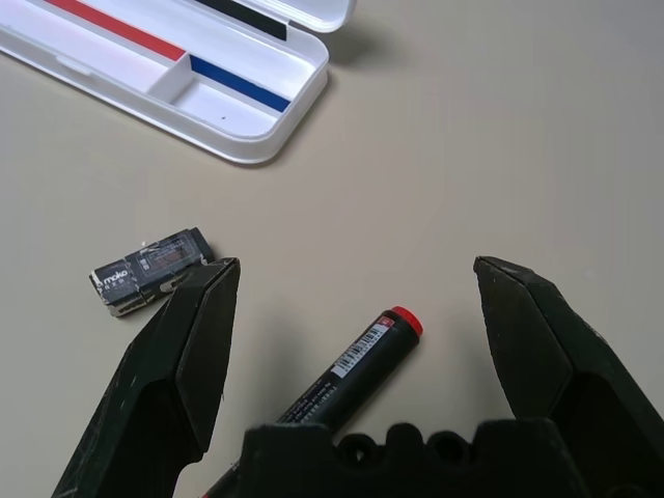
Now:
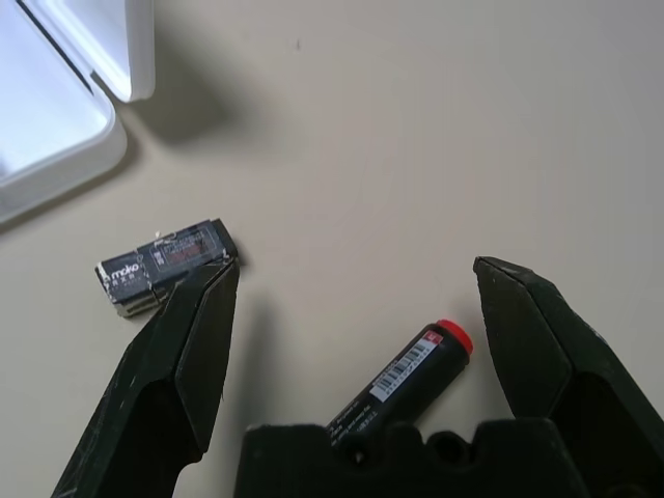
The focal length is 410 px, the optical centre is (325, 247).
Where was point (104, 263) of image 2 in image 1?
[96, 270]
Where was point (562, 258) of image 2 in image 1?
[505, 249]
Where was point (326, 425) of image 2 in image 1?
[295, 402]
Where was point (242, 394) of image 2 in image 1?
hidden
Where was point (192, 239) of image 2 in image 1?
[173, 246]
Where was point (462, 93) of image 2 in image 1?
[415, 104]
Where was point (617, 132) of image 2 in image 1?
[558, 133]
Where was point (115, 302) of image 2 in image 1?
[108, 304]
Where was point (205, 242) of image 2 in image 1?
[185, 248]
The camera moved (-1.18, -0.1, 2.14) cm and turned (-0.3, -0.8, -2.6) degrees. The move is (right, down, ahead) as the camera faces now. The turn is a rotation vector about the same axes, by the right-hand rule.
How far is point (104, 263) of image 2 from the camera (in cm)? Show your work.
Same point in image 1: (96, 270)
Lens distortion: small
With the camera's turn undone = (96, 270) rotated by (0.3, 0.8, 2.6) degrees = (103, 257)
Parallax in y = 257 - 263 = -6 px, too small to triangulate
Estimated depth ≈ 13.0 cm
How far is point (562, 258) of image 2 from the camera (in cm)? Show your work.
Same point in image 1: (505, 249)
Lens distortion: small
With the camera's turn undone = (505, 249) rotated by (0.3, 0.8, 2.6) degrees = (512, 255)
Parallax in x = 512 - 562 = -50 px
Pixels from centre = 512 - 325 = 187 px
Depth = (focal length · move right - pixels from centre · move ahead) / parallax = (410 · (-1.18) - 187 · 2.14) / (-50) = (-483.8 - 400.18) / (-50) = -883.98 / (-50) = 17.7 cm
